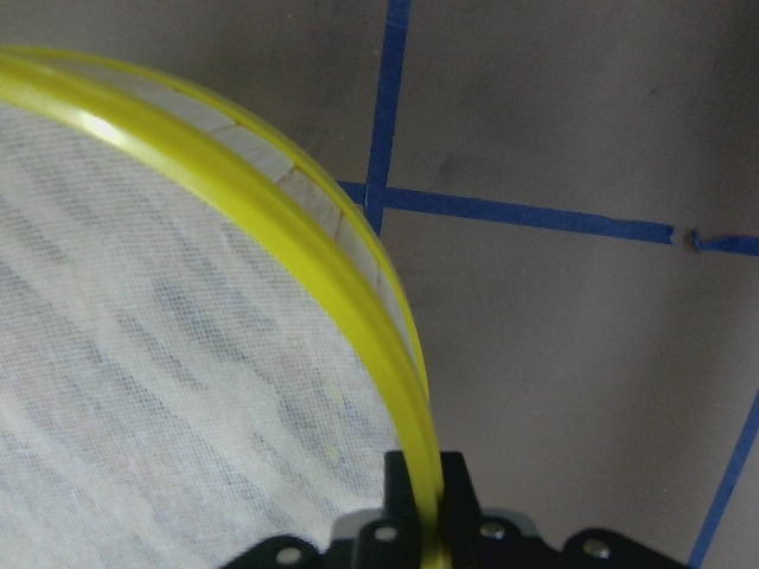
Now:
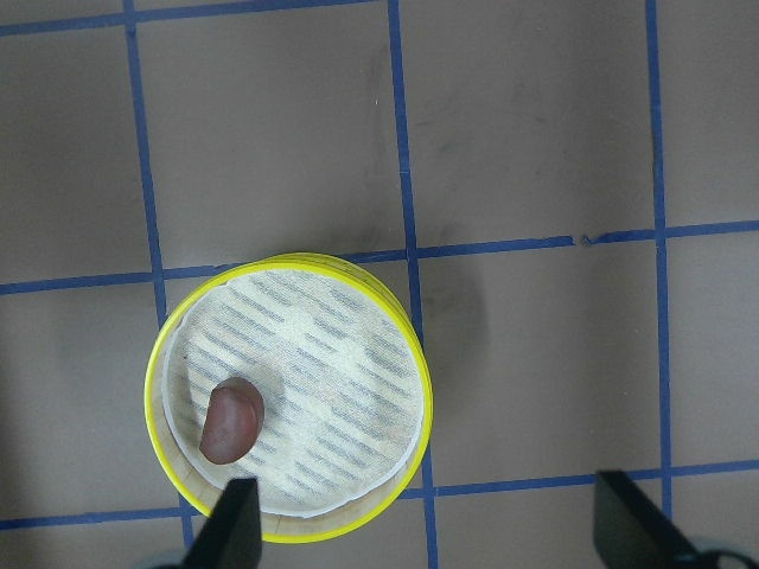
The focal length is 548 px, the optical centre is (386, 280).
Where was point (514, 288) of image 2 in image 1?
[543, 297]
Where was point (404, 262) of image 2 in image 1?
[359, 208]
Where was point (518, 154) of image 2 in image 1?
[631, 45]
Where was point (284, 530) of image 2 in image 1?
out of view
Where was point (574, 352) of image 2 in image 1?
[608, 418]
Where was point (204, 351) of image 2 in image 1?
out of view
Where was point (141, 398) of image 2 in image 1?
out of view
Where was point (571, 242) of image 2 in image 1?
[667, 238]
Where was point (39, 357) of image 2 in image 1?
out of view
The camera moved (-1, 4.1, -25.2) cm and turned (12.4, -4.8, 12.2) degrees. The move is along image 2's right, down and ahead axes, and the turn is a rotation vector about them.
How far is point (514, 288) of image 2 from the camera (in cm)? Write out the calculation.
Same point in image 1: (543, 297)
Lens distortion: small
Corrected for the turn = (543, 297) rotated by (-12.4, 4.8, -12.2) degrees = (611, 379)
Parallax in x = 611 - 514 = 97 px
Pixels from centre = 611 - 386 = 225 px
Depth = (focal length * move right - pixels from centre * move ahead) / parallax = (548 * (-1) - 225 * (-25.2)) / 97 = (-548 - (-5670)) / 97 = 5122 / 97 = 52.8 cm
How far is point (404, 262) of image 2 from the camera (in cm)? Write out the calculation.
Same point in image 1: (359, 208)
Lens distortion: small
Corrected for the turn = (359, 208) rotated by (-12.4, 4.8, -12.2) degrees = (403, 329)
Parallax in y = 329 - 262 = 67 px
Pixels from centre = 329 - 280 = 49 px
Depth = (focal length * move down - pixels from centre * move ahead) / parallax = (548 * 4.1 - 49 * (-25.2)) / 67 = (2246.8 - (-1234.8)) / 67 = 3481.6 / 67 = 52.0 cm
